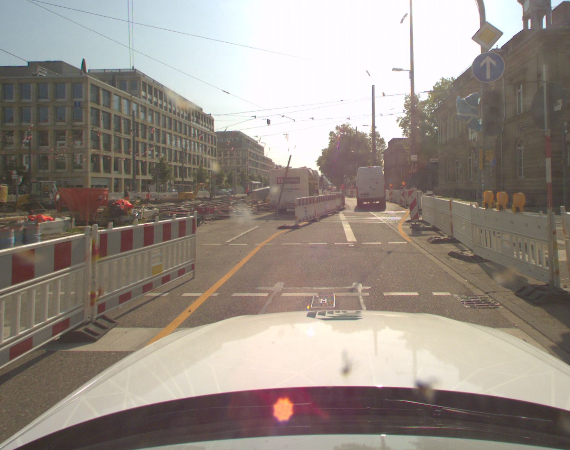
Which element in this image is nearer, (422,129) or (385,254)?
(385,254)

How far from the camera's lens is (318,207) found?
47.5 ft

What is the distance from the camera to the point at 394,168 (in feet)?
214

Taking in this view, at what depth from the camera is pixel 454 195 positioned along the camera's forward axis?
101 feet

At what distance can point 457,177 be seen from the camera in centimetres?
3153

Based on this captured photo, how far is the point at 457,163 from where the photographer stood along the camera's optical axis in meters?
31.4

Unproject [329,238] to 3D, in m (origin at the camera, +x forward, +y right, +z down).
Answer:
(9.50, 1.26, 0.39)

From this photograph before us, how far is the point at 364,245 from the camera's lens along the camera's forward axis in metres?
8.27

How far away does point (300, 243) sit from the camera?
29.1 feet

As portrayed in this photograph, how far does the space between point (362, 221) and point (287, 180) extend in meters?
5.32

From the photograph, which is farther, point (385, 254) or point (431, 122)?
point (431, 122)

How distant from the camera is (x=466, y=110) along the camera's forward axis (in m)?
5.62

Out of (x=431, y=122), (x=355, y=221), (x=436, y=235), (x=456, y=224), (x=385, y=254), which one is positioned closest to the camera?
(x=385, y=254)

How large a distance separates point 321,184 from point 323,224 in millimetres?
12848

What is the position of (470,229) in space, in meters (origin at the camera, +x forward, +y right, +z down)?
(6.87, 4.00, 0.13)

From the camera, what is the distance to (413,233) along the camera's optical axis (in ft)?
32.7

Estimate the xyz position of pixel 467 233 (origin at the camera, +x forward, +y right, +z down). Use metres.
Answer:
(7.05, 4.02, 0.21)

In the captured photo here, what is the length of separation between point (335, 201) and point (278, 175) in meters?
3.31

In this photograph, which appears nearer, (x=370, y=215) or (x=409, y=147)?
(x=370, y=215)

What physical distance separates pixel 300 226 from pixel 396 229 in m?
3.38

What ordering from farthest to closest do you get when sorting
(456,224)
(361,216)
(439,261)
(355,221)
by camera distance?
(361,216)
(355,221)
(456,224)
(439,261)

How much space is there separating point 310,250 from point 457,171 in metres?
29.5

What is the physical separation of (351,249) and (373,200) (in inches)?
603
